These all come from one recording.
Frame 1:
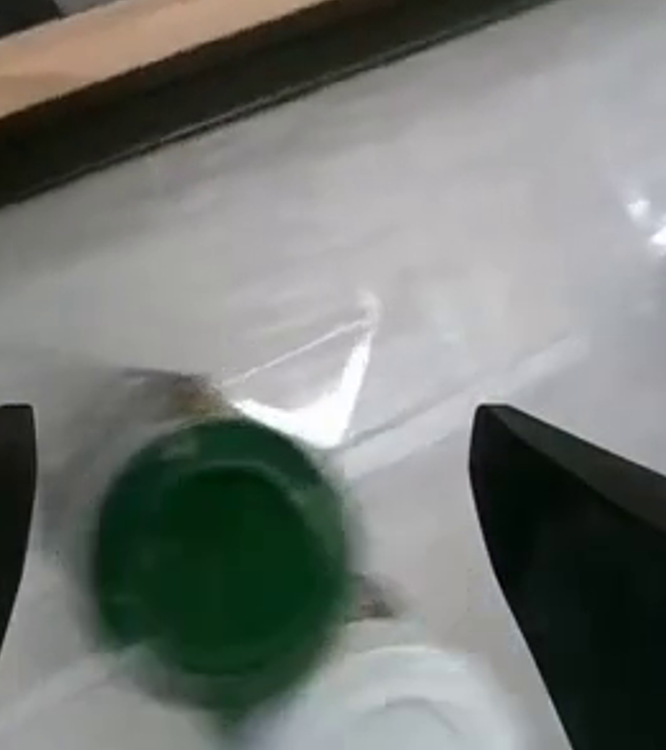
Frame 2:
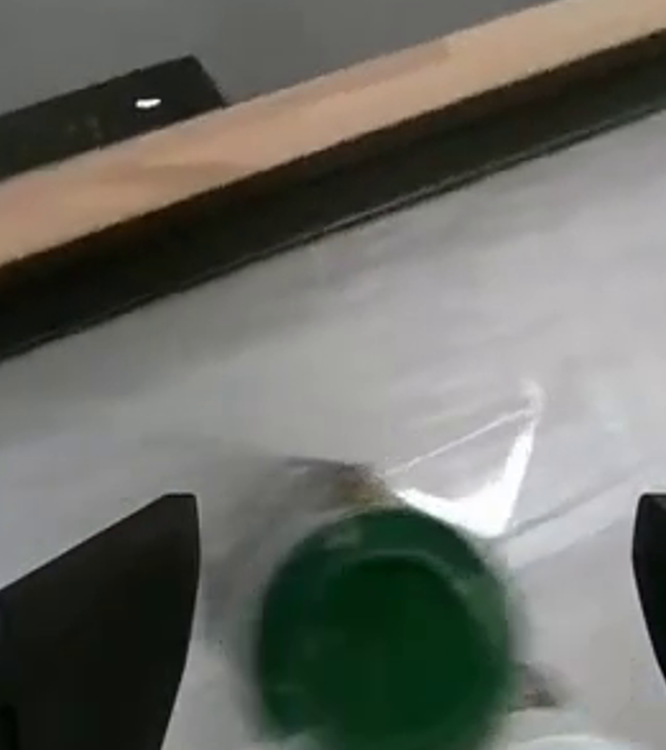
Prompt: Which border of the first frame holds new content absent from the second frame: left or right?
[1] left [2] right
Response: [2] right

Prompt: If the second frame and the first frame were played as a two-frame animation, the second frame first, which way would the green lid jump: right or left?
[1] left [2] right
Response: [1] left

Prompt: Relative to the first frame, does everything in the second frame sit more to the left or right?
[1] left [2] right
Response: [2] right

